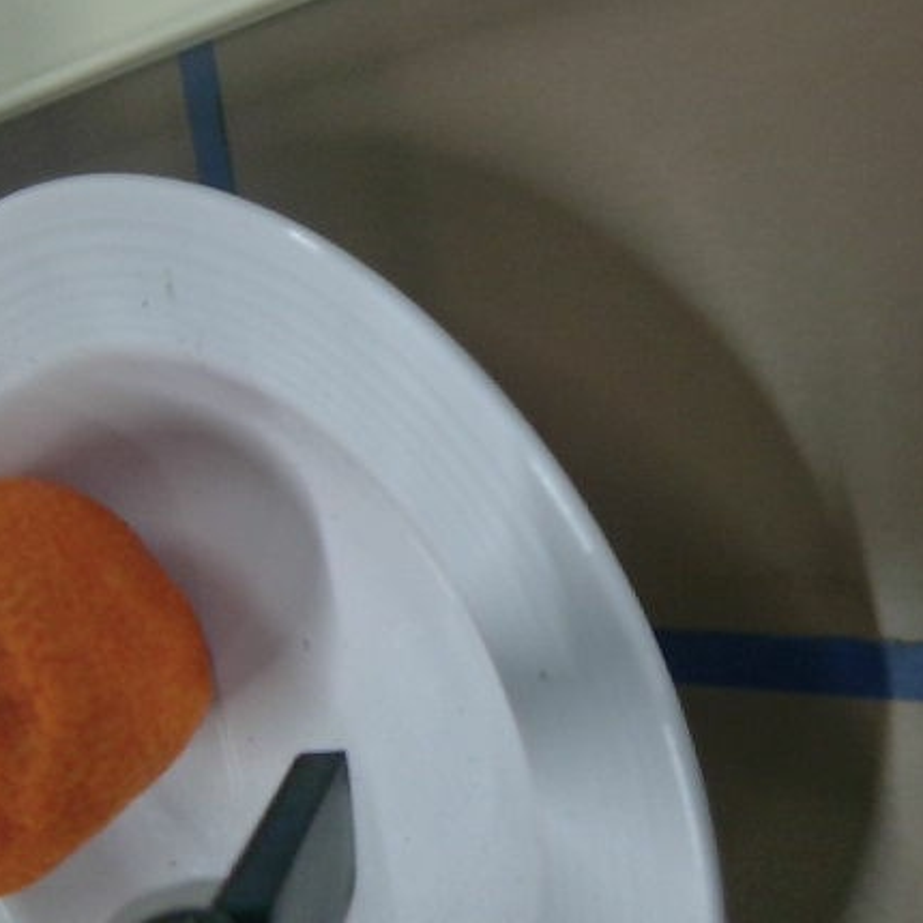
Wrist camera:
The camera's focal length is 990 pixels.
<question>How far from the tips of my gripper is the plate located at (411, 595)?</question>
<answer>54 mm</answer>
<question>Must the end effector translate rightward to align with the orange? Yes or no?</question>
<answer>No</answer>
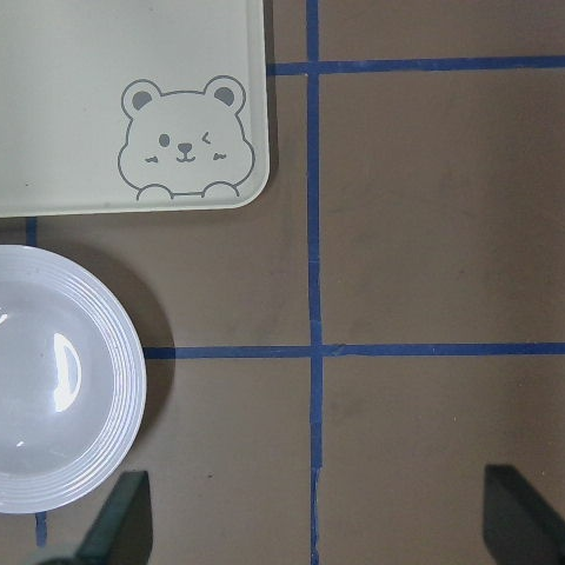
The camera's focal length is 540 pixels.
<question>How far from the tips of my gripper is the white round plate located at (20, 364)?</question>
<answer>389 mm</answer>
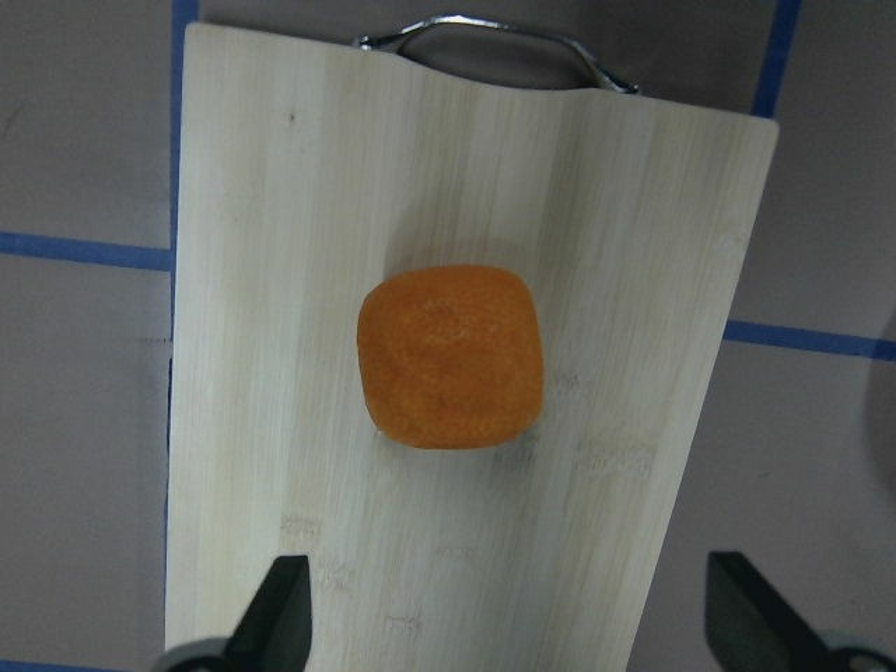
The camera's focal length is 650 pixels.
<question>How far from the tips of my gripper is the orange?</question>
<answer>68 mm</answer>
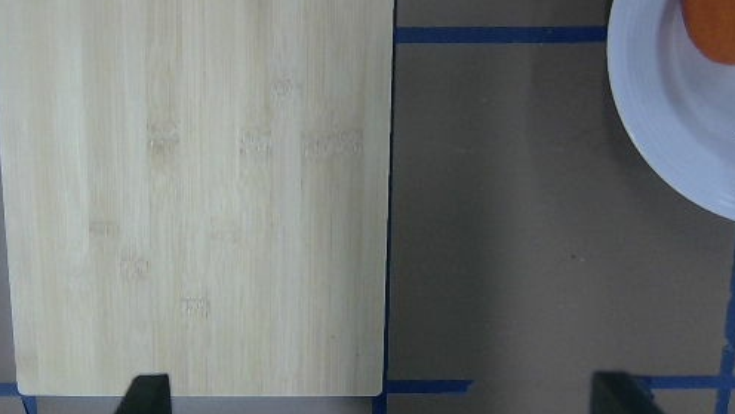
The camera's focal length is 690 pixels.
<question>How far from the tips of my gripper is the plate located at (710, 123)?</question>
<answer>361 mm</answer>
